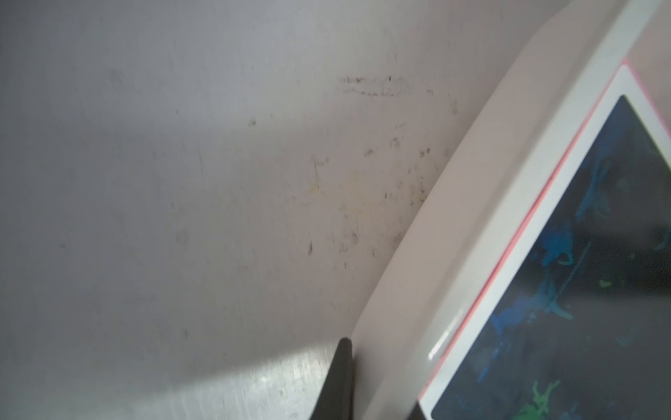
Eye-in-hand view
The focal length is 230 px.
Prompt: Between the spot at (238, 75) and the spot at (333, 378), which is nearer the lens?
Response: The spot at (333, 378).

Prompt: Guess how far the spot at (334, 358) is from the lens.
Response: About 8.0 cm.

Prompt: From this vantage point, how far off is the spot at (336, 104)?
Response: About 11.0 cm.

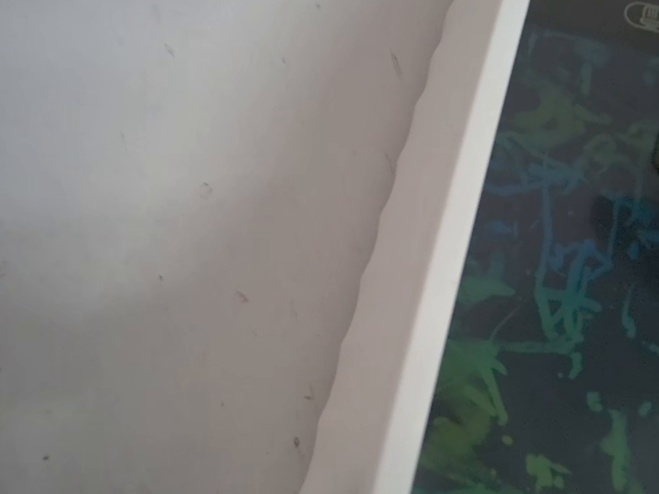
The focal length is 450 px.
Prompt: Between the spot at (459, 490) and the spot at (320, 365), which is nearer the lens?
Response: The spot at (459, 490).

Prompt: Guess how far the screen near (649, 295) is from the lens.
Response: About 12.6 cm.

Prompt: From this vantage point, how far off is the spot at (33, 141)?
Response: About 11.3 cm.

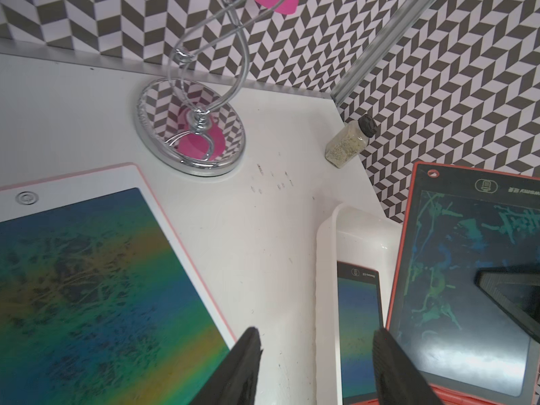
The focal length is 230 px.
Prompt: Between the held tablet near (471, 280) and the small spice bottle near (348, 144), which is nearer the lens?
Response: The held tablet.

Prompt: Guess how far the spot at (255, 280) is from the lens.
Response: About 32.6 cm.

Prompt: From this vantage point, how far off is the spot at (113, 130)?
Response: About 31.4 cm.

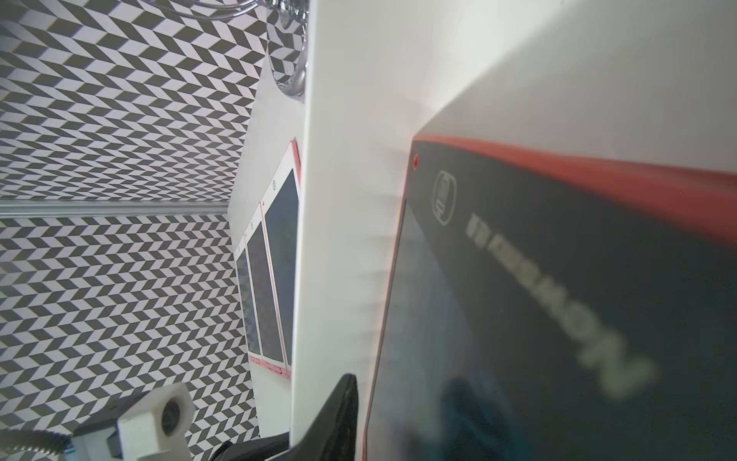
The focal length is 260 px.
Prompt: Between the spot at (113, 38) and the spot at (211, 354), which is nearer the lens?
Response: The spot at (113, 38).

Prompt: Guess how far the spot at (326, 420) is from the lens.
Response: About 7.1 cm.

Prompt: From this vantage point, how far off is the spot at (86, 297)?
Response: About 63.7 cm.

